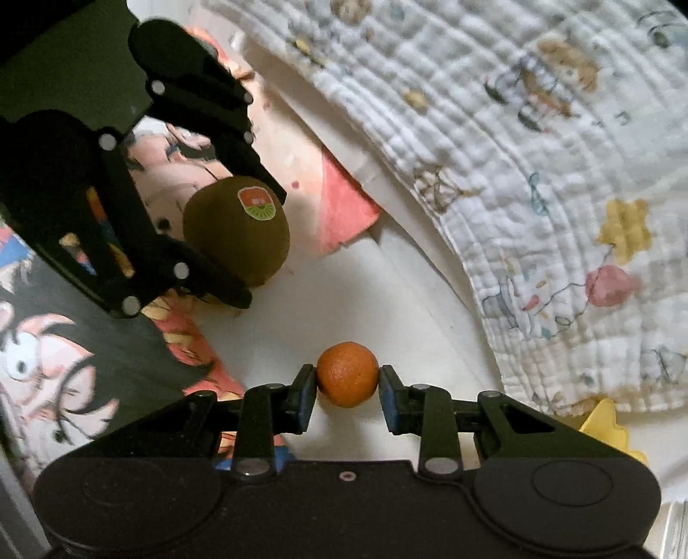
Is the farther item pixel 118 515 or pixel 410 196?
pixel 410 196

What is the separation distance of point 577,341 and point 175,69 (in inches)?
9.82

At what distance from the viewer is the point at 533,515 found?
0.119 feet

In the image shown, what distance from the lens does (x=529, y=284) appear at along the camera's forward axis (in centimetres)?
15.1

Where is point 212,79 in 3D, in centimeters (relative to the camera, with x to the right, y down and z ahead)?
(-7.2, -11.5, 13.0)

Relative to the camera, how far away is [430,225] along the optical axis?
20.2 centimetres

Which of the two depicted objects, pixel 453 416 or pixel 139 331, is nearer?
pixel 453 416

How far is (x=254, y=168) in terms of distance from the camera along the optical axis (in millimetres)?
165

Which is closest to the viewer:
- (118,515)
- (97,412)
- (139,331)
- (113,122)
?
(118,515)

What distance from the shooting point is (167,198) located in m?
0.186

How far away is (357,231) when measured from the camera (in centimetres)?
23.5

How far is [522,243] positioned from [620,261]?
0.054 metres

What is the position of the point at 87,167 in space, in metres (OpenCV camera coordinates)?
(-0.093, -0.046, 0.079)

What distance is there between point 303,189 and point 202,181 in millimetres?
78

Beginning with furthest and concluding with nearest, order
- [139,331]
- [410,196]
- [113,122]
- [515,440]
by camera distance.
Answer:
[410,196], [139,331], [113,122], [515,440]

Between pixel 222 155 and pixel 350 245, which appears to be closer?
pixel 222 155

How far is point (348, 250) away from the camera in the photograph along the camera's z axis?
23.3 centimetres

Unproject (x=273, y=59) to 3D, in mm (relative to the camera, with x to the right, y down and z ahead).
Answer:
(-60, -189, 200)

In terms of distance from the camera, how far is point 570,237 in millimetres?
125

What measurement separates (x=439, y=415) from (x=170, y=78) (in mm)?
175

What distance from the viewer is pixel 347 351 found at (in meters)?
0.151

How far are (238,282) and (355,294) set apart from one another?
89 mm

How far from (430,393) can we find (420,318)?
141mm
